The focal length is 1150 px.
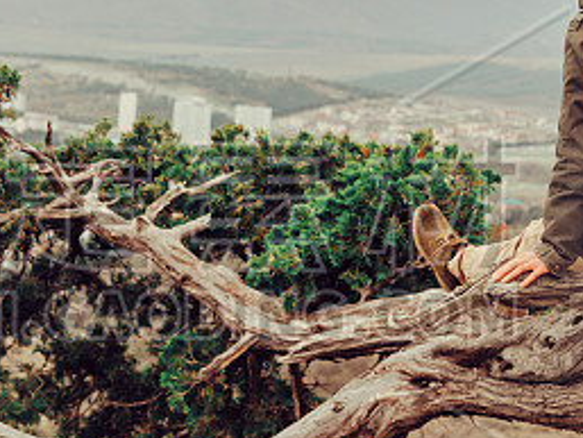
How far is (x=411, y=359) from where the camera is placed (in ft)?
16.2

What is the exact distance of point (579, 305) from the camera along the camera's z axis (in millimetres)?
4632

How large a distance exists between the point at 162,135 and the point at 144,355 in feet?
6.37

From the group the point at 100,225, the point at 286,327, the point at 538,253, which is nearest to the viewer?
the point at 538,253

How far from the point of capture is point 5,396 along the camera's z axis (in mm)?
7751

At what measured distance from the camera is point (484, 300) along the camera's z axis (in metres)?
4.85

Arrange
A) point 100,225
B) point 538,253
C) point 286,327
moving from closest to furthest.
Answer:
point 538,253 < point 286,327 < point 100,225

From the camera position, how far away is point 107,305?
8128mm

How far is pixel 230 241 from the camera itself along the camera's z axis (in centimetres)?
767

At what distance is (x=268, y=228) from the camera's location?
7.43 metres

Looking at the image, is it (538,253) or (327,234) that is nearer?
(538,253)

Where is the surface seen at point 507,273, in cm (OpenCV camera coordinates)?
(82, 21, 453)

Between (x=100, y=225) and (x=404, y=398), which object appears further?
(x=100, y=225)

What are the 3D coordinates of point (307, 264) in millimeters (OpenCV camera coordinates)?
(84, 263, 6674)

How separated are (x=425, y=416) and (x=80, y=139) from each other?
4.21m

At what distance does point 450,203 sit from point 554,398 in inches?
87.3

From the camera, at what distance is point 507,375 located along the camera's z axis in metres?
4.85

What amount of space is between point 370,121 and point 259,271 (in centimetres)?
868

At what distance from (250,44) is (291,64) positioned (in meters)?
15.8

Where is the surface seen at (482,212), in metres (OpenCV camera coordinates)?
(1.15, -0.04, 7.20)

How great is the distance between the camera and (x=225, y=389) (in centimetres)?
721

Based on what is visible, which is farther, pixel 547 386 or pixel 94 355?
pixel 94 355

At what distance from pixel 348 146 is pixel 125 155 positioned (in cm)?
157
